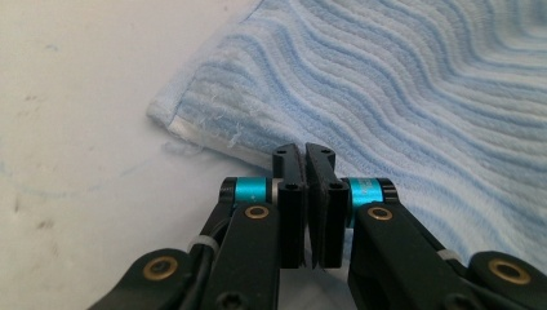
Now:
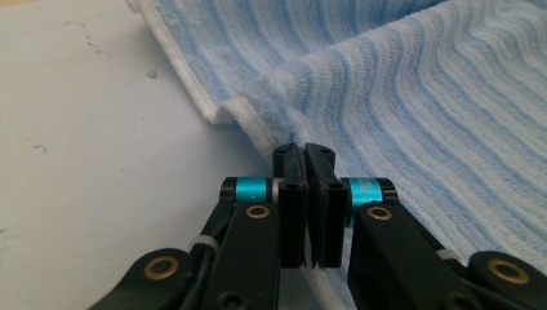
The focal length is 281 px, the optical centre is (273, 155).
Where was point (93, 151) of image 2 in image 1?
[94, 48]
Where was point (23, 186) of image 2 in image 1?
[43, 72]
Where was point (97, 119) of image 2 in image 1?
[93, 27]
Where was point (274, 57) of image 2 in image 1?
out of view
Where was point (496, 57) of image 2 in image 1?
out of view
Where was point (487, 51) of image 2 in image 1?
out of view
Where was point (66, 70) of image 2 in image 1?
out of view
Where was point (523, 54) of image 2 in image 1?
out of view
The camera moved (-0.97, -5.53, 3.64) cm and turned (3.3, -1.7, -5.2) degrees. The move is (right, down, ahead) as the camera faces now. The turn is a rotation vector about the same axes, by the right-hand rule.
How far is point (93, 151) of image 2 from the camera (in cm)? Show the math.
Same point in image 1: (94, 48)
Lens distortion: small
Without the rotation = (94, 48) rotated by (-3.3, 1.7, 5.2) degrees = (118, 53)
Disparity in y = 53 - 151 = -98 px
Pixels from centre = 53 - 155 = -102 px
Depth = (focal length · move down - pixels from centre · move ahead) / disparity = (281 · (-5.53) - (-102) · 3.64) / (-98) = (-1553.93 - (-371.28)) / (-98) = -1182.65 / (-98) = 12.1 cm
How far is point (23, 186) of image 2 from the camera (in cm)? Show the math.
Same point in image 1: (43, 72)
Lens distortion: small
Without the rotation = (43, 72) rotated by (-3.3, 1.7, 5.2) degrees = (68, 72)
Disparity in y = 72 - 186 = -114 px
Pixels from centre = 72 - 155 = -83 px
Depth = (focal length · move down - pixels from centre · move ahead) / disparity = (281 · (-5.53) - (-83) · 3.64) / (-114) = (-1553.93 - (-302.12)) / (-114) = -1251.81 / (-114) = 11.0 cm
